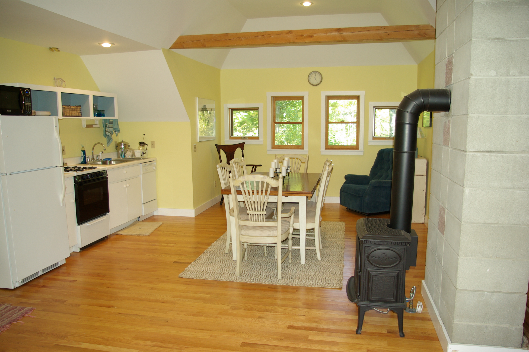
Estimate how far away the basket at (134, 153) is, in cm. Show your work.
Edges: (117, 153), (146, 153)
True size ≈ 44.6 cm
Size in the image = 146 - 117 = 29 px
Focal length ≈ 400 px
Depth = focal length · true size / size in the image = 400 · 44.6 / 29 = 615.2 cm
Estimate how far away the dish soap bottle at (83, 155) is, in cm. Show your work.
Edges: (83, 145), (83, 163)
True size ≈ 24.5 cm
Size in the image = 163 - 145 = 18 px
Depth = focal length · true size / size in the image = 400 · 24.5 / 18 = 544.4 cm
